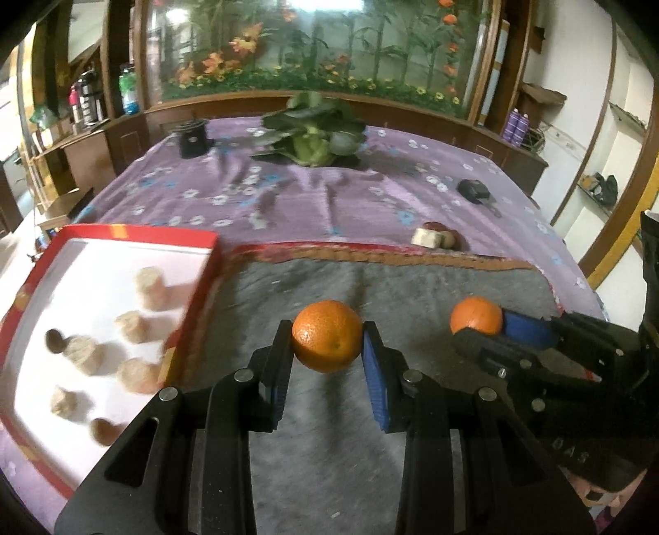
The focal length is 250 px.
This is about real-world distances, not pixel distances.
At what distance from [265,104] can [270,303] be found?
1.17 meters

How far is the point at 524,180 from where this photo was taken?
1.17 meters

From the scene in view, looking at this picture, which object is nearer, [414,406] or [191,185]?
[414,406]

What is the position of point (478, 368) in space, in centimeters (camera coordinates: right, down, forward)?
(12.6, 8.2, 17.1)

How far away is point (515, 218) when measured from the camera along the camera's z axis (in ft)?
1.17

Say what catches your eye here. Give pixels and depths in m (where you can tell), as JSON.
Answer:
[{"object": "red-rimmed white tray", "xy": [103, 235]}, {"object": "floral purple cloth", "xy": [330, 198], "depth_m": 0.311}, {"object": "grey mat", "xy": [330, 453], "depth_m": 0.124}, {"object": "leafy green vegetable", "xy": [313, 132], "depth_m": 0.328}, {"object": "black cup", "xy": [192, 138], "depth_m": 0.362}]

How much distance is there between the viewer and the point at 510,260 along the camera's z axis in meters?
0.26

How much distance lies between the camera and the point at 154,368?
0.14 meters

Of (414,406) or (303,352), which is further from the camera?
(303,352)

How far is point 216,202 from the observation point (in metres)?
0.29

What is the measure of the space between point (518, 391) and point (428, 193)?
338 mm

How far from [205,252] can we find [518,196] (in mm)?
592

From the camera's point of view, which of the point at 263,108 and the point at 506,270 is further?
the point at 263,108

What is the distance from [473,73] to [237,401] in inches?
65.15

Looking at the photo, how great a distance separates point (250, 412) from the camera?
6.6cm

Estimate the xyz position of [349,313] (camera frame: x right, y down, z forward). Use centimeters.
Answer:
(1.0, 2.0, 11.2)

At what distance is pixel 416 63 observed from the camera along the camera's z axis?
3.109 feet

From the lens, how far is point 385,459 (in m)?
0.12
